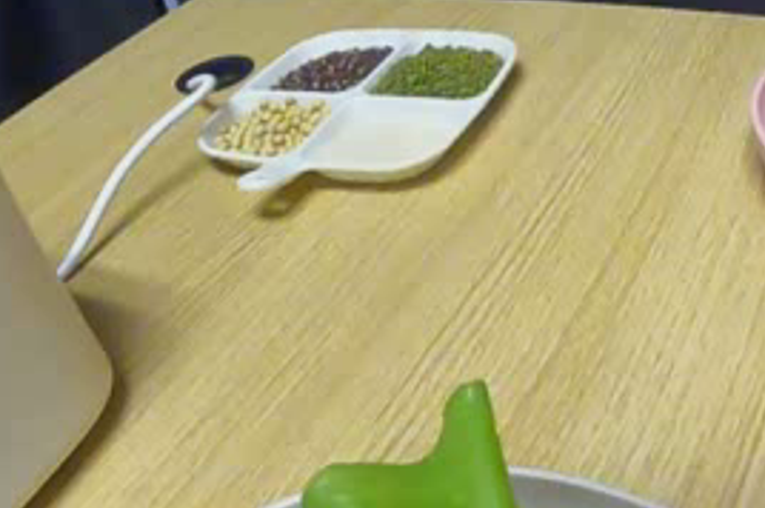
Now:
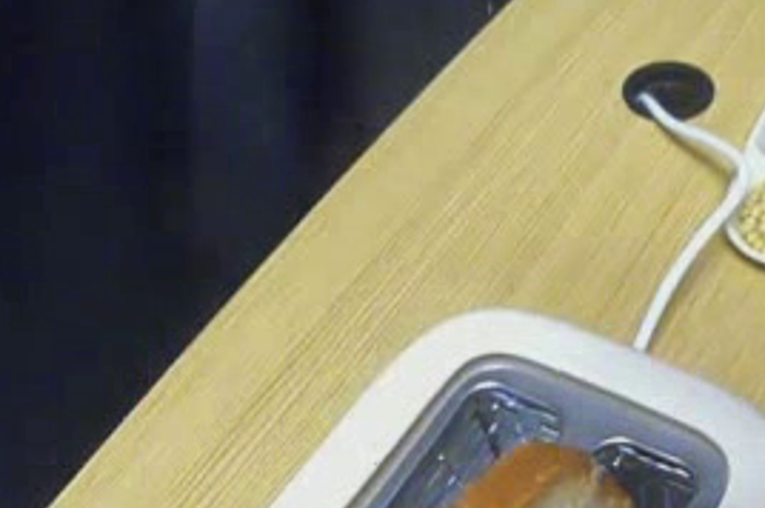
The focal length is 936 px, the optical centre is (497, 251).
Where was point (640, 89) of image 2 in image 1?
[192, 76]
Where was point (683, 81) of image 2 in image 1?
[231, 66]
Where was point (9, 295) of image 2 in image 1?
out of view
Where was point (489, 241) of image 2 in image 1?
[31, 187]
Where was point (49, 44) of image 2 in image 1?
out of view
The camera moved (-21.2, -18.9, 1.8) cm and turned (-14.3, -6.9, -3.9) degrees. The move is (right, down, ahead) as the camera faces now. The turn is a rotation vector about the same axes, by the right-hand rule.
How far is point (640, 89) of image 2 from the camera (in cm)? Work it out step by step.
Same point in image 1: (192, 76)
Lens distortion: too large to triangulate
Depth by eye: about 56.4 cm
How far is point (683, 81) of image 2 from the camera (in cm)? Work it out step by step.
Same point in image 1: (231, 66)
Lens distortion: too large to triangulate
Depth by eye: about 56.4 cm
